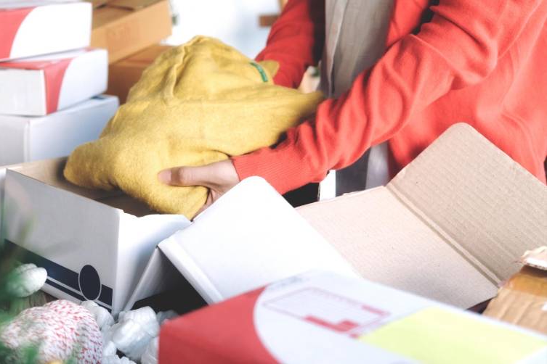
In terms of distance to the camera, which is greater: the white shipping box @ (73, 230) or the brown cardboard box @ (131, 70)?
It's the brown cardboard box.
